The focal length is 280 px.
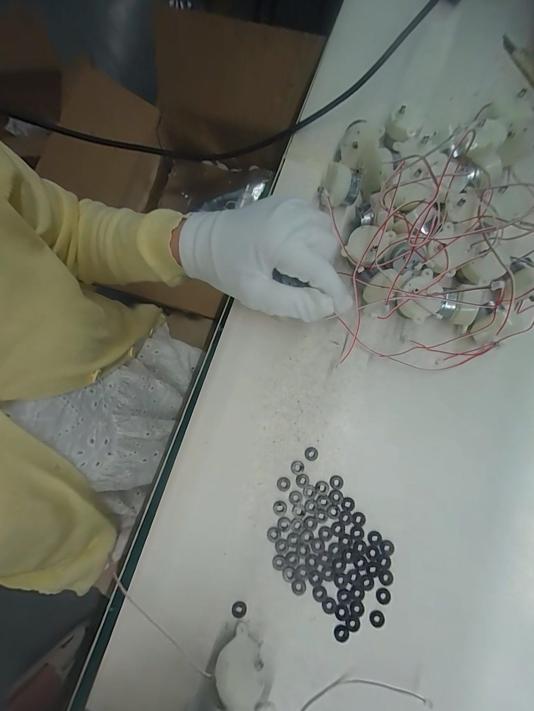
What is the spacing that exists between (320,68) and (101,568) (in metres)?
0.559

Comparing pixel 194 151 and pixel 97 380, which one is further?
pixel 194 151

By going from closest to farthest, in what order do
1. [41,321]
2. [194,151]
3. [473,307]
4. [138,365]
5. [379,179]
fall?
[41,321], [473,307], [379,179], [138,365], [194,151]

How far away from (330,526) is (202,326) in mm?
337

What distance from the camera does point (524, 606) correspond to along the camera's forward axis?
20.9 cm

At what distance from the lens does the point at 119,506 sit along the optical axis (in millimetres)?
310

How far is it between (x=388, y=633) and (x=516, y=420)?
0.193 m

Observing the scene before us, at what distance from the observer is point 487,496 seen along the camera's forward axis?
224 mm

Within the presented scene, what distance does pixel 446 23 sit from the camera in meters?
0.327

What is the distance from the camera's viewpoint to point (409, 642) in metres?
0.206

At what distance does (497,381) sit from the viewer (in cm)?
23.8

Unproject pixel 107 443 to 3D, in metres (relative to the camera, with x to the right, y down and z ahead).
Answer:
(-0.149, 0.083, 0.264)

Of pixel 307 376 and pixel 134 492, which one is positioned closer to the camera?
pixel 307 376

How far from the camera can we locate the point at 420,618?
0.209 m

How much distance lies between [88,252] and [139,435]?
0.204 metres

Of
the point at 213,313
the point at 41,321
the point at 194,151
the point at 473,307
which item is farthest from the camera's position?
the point at 194,151

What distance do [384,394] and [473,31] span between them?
18.90 inches

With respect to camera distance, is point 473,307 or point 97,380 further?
point 97,380

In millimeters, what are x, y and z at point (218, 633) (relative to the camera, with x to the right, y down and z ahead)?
(-35, 202, 204)

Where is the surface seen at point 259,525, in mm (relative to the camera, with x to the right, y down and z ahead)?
(-6, 133, 220)

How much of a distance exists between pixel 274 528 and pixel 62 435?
0.601ft

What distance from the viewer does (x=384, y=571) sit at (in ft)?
0.701

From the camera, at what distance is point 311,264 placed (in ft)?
0.666
